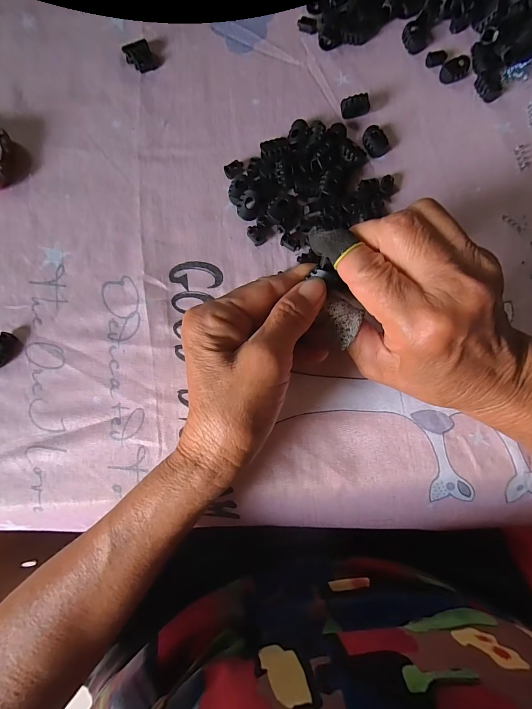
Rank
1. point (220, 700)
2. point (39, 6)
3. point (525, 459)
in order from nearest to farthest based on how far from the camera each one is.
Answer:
1. point (220, 700)
2. point (525, 459)
3. point (39, 6)

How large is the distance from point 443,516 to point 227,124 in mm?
352

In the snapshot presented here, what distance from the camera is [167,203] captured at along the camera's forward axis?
267 mm

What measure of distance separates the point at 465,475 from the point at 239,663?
18.2 cm

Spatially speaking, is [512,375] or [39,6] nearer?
[512,375]

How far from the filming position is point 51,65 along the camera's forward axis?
28.8 cm

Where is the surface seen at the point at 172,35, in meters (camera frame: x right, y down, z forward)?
(-0.081, -0.275, 0.289)

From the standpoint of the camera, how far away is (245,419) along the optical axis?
0.163 meters

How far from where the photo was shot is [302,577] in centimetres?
24.5

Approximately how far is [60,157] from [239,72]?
6.49 inches

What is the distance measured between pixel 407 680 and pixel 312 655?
0.047 metres

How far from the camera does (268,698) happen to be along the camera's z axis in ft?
0.530

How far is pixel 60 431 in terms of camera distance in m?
0.240

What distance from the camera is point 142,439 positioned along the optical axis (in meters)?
0.239

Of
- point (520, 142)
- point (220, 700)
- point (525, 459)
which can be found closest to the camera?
point (220, 700)

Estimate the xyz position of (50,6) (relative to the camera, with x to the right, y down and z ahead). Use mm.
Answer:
(-190, -308, 296)

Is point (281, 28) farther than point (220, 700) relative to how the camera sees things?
Yes

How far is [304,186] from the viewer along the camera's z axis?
0.257 metres

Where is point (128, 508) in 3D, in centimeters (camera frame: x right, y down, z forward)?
(-7.2, 8.1, 17.6)

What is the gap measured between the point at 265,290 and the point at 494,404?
0.146m

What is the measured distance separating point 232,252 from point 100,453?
17.7 centimetres

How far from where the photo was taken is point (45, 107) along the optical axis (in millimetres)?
282

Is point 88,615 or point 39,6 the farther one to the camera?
point 39,6
